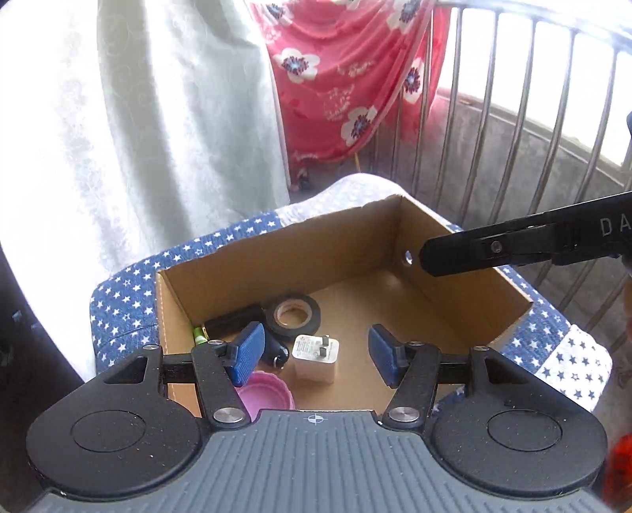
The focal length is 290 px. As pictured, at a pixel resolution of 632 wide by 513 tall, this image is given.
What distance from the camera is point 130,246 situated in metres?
0.553

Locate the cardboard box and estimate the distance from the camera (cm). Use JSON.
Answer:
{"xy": [276, 252], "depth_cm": 30.7}

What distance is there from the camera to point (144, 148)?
0.694 metres

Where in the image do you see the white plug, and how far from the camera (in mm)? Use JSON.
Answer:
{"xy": [315, 356], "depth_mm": 239}

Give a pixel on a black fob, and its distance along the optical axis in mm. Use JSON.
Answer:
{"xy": [275, 352], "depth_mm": 278}

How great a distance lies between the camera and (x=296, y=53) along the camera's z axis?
3.800ft

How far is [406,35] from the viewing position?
873 mm

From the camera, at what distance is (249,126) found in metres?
0.968

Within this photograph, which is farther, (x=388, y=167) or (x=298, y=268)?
(x=388, y=167)

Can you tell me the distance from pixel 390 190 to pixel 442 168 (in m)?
0.751

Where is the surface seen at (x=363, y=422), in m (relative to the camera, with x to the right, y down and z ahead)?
(0.011, 0.037, 0.061)

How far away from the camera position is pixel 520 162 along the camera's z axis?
81.9 cm

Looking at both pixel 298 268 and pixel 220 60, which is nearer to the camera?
pixel 298 268

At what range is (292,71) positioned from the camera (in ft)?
3.827

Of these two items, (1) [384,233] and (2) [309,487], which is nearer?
(2) [309,487]

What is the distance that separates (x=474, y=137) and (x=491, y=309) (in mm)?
1003

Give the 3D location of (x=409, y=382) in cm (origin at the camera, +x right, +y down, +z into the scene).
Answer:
(2.6, 3.5, 7.6)

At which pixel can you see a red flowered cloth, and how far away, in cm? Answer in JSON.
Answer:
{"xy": [339, 79], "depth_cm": 113.3}

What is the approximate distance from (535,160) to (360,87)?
30.19 inches

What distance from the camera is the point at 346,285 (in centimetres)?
37.1

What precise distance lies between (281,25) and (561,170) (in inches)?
55.05
